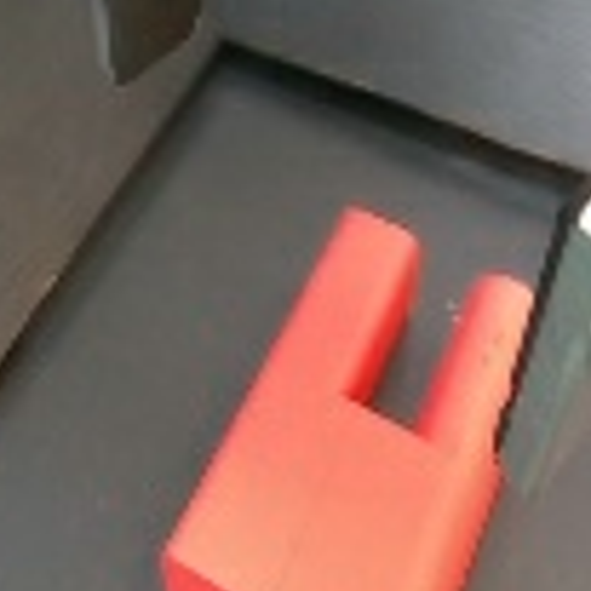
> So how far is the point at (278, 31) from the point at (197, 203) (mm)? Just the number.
60
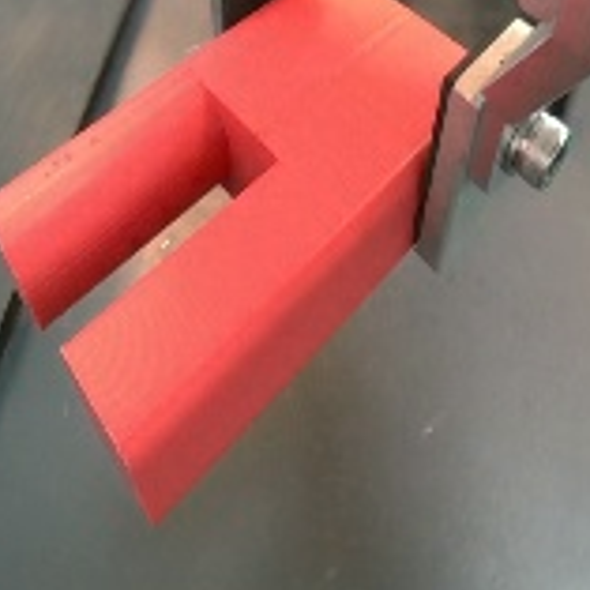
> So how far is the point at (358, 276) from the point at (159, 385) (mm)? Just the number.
49
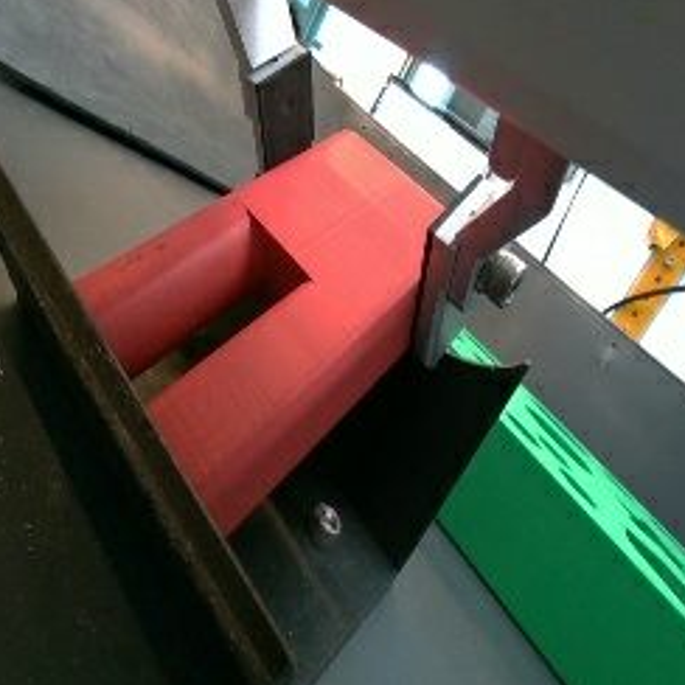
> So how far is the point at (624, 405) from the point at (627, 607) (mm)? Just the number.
373
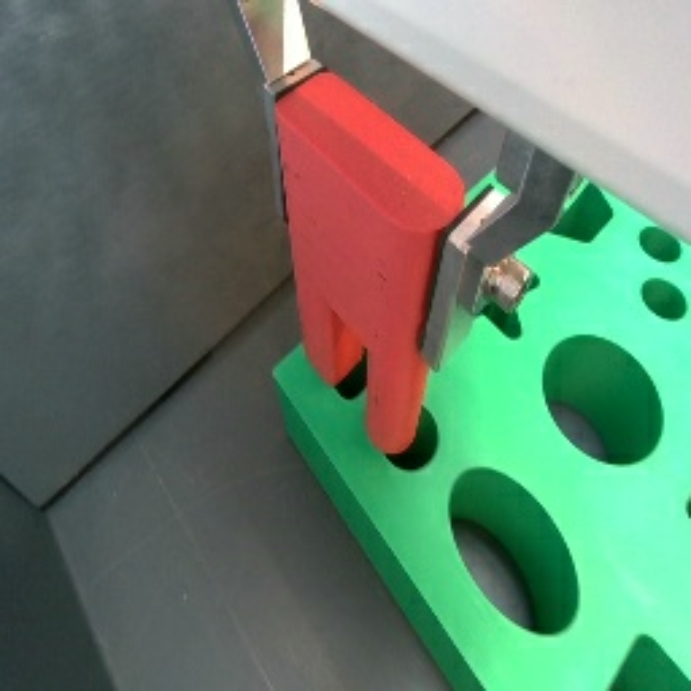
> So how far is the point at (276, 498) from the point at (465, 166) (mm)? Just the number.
252
